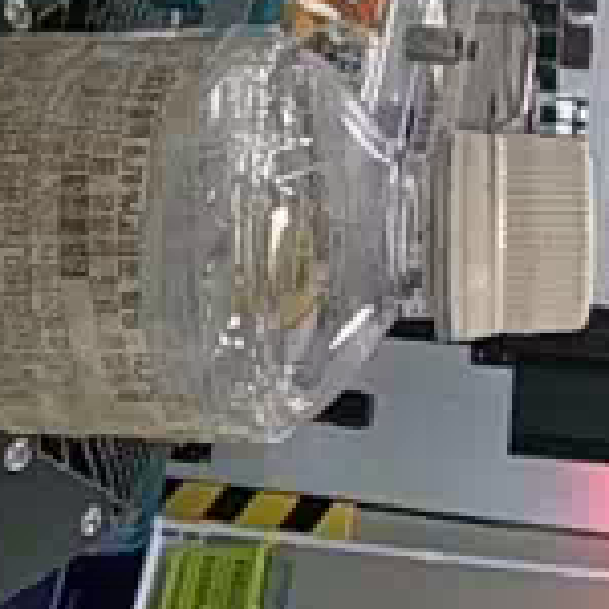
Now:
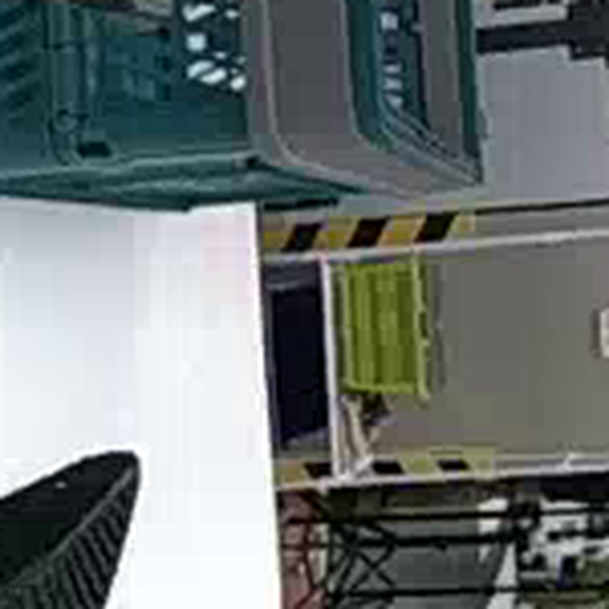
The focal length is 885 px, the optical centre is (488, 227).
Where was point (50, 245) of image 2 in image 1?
out of view
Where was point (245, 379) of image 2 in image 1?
out of view
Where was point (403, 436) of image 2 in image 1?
out of view
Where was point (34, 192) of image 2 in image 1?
out of view
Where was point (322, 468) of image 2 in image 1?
out of view
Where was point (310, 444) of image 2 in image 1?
out of view
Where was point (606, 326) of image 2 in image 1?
out of view
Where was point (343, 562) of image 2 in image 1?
out of view
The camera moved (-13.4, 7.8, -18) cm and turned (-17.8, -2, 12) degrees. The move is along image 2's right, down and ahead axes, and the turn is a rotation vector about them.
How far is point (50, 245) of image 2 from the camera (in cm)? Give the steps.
Same point in image 1: out of view, so can't triangulate
Depth ≈ 53.7 cm
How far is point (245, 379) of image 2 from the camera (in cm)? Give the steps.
Same point in image 1: out of view, so can't triangulate
Depth ≈ 81.3 cm
